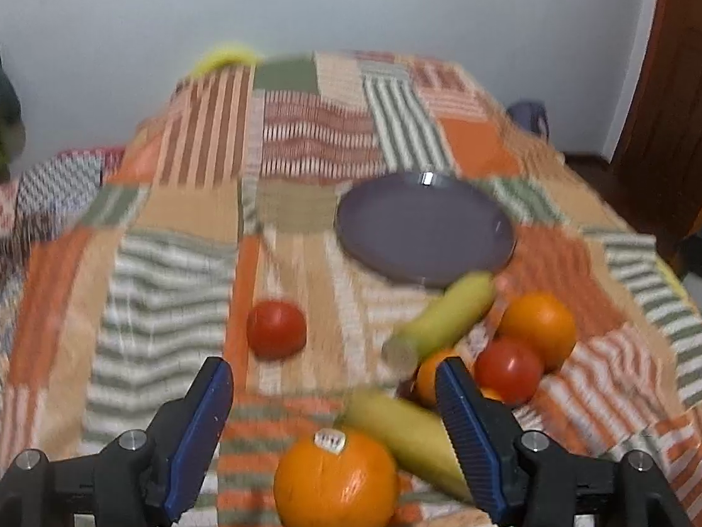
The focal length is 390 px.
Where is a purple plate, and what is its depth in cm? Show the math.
Location: (427, 229)
Edges: (337, 214), (514, 243)
Span in pixels = sqrt((514 - 337)**2 + (243 - 214)**2) = 179 px
Physical span ~ 19.0 cm
Distance = focal length * physical span / span in pixels = 390 * 19.0 / 179 = 41.4 cm
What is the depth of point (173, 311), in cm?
31.1
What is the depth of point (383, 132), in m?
0.570
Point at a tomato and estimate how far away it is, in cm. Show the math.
Location: (277, 325)
Edges: (246, 330), (306, 330)
Span in pixels = 306 - 246 = 60 px
Physical span ~ 4.4 cm
Distance = focal length * physical span / span in pixels = 390 * 4.4 / 60 = 28.6 cm
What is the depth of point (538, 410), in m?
0.221
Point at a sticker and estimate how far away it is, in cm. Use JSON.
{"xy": [329, 439], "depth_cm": 17.9}
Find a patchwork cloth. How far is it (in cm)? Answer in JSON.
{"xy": [214, 215], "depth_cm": 42.6}
